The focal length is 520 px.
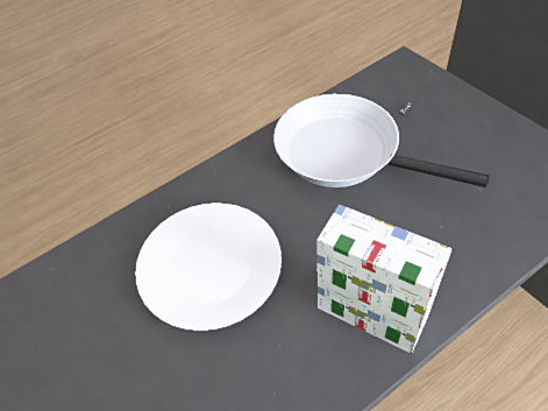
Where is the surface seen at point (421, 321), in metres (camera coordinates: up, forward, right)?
(-0.154, 0.709, 0.195)

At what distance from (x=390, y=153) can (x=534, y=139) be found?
0.289 metres

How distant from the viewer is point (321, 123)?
1.100 m

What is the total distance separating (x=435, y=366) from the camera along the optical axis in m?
1.574

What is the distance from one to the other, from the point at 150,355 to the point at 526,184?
28.47 inches

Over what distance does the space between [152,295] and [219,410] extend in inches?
8.58

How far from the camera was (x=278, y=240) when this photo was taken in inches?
36.72

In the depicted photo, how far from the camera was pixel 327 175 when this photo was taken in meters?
1.013

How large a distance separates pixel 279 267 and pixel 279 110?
151.9 cm

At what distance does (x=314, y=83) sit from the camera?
239.6 cm

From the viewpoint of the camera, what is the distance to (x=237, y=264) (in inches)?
35.52

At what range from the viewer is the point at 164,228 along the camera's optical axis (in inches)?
37.17

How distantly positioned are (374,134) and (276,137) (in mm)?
203

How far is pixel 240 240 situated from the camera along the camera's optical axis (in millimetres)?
933

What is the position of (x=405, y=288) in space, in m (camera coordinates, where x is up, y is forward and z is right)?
(-0.104, 0.669, 0.164)

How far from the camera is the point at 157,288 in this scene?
876mm

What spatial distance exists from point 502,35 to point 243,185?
747mm

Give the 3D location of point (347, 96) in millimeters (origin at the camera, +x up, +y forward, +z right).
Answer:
(227, 1088, 151)
